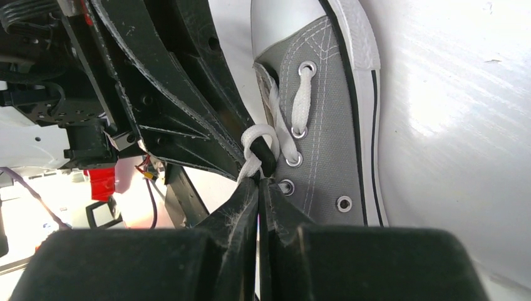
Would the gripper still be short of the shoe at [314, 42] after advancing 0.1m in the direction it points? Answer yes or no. no
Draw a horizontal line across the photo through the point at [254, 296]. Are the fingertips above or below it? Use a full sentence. The fingertips appear above the point at [254, 296] in the photo.
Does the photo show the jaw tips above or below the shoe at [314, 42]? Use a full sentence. In the photo, the jaw tips are below the shoe at [314, 42].
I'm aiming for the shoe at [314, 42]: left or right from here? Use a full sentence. Aligning the TCP with the shoe at [314, 42] requires a shift to the right.
